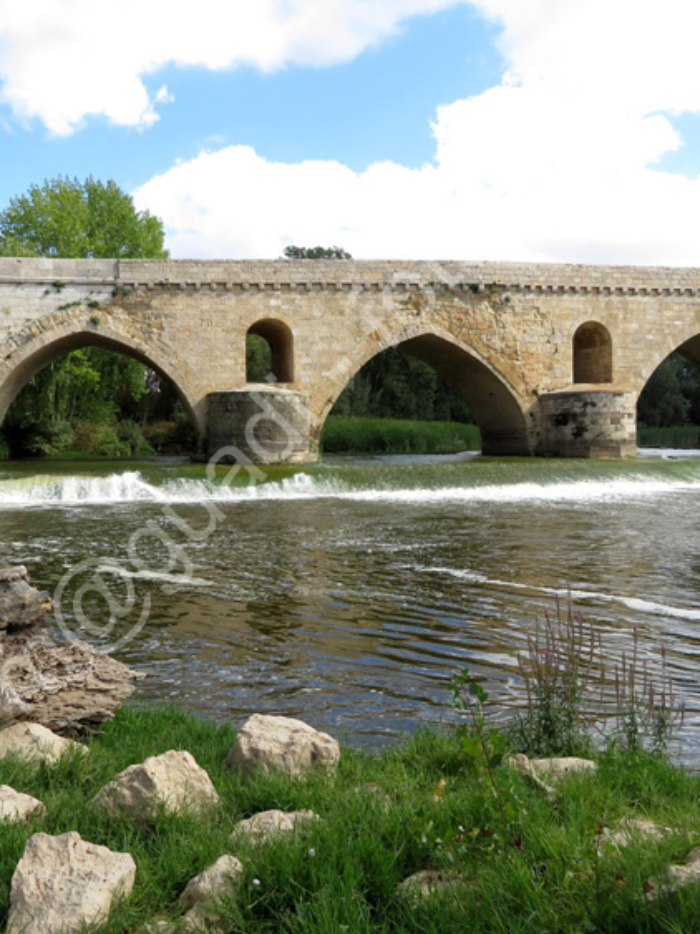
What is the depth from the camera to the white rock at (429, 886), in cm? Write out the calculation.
Edge pixels: (397, 894), (460, 874)
True size parallel to the image plane ≈ 18.2 cm
Size in the image = sqrt((460 - 397)^2 + (894 - 874)^2) = 66 px
Focal length ≈ 850 px
Depth = focal length * true size / size in the image = 850 * 18.2 / 66 = 234.4 cm
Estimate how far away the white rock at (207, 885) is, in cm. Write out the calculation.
Edge pixels: (183, 909), (242, 863)
True size parallel to the image plane ≈ 20.5 cm
Size in the image = sqrt((242 - 183)^2 + (909 - 863)^2) = 75 px
Depth = focal length * true size / size in the image = 850 * 20.5 / 75 = 232.3 cm
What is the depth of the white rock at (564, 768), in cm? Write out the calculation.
Edge pixels: (533, 771), (597, 768)
True size parallel to the image plane ≈ 24.4 cm
Size in the image = sqrt((597 - 533)^2 + (771 - 768)^2) = 64 px
Depth = focal length * true size / size in the image = 850 * 24.4 / 64 = 324.1 cm
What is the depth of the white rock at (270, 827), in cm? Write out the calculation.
Edge pixels: (232, 838), (311, 810)
True size parallel to the image plane ≈ 26.5 cm
Size in the image = sqrt((311 - 232)^2 + (838 - 810)^2) = 84 px
Depth = focal length * true size / size in the image = 850 * 26.5 / 84 = 268.2 cm
